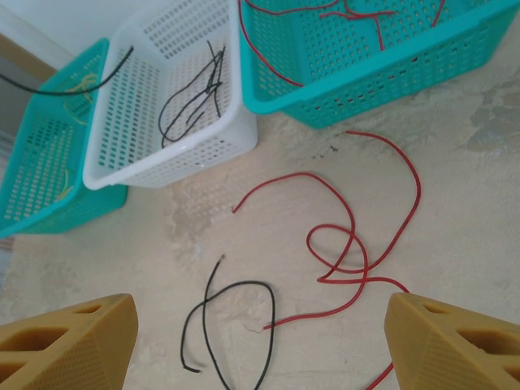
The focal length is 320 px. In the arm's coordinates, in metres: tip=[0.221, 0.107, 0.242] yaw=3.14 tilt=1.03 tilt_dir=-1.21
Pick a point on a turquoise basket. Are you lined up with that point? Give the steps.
Turquoise basket: at (331, 54)
Spot straight below the gripper: (401, 335)
Offset right in the picture ~ -0.024 m
Offset up in the picture ~ 0.344 m
Picture right, in the arm's axes = (cos(yaw), sin(yaw)) = (cos(3.14), sin(3.14)) = (-1.000, 0.002)
Picture up, in the arm's axes = (-sin(yaw), cos(yaw)) = (-0.002, -1.000)
Move = offset right * picture right + offset up * picture up = -0.024 * (-1.000, 0.002) + 0.344 * (-0.002, -1.000) = (0.023, -0.344) m
Target = tip + move = (0.221, 0.107) + (0.023, -0.344) = (0.244, -0.237) m
Distance to move = sqrt(0.023**2 + (-0.344)**2) = 0.345 m
Lined up (within 0.02 m)? 0.345 >= 0.02, so no
